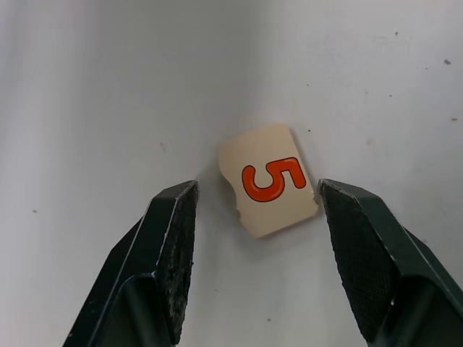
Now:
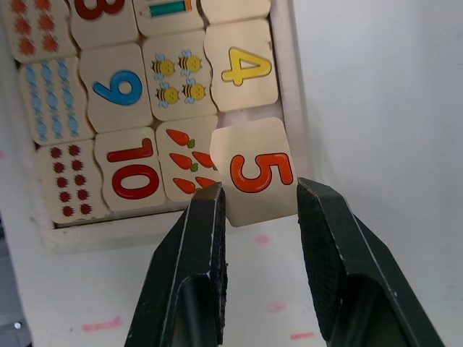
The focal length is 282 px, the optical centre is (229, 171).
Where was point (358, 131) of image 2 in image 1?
out of view
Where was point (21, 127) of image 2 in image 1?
out of view
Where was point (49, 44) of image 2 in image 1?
out of view
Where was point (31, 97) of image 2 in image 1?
out of view
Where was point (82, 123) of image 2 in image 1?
out of view
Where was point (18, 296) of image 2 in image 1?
out of view
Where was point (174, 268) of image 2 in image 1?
on the gripper
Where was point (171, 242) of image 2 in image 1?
on the gripper
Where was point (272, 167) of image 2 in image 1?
moved
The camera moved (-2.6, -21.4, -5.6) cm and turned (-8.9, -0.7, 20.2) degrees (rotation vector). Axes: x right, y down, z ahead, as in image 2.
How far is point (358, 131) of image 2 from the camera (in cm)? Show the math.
Same point in image 1: out of view, so can't triangulate
Depth by eye ≈ 12.4 cm
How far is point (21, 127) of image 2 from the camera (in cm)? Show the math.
Same point in image 1: out of view, so can't triangulate
Depth by eye ≈ 12.7 cm
